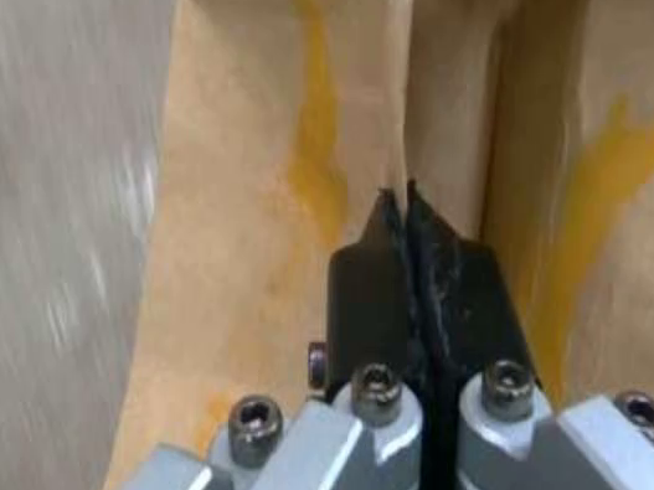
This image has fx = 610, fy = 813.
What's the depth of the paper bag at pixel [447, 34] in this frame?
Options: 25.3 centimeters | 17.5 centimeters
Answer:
17.5 centimeters
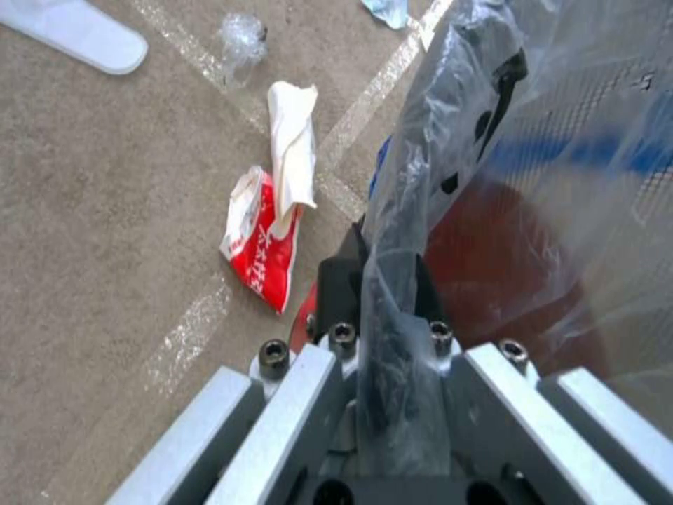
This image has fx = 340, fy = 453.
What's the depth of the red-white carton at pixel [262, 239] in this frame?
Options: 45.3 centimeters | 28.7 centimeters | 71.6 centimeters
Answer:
45.3 centimeters
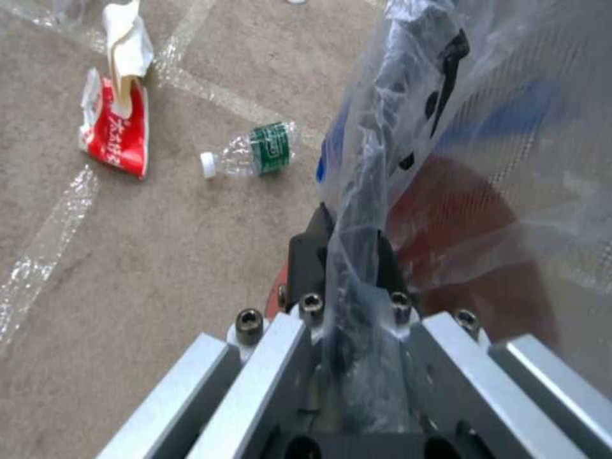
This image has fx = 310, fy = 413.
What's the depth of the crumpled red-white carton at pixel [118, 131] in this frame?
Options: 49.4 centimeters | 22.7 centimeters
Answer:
49.4 centimeters
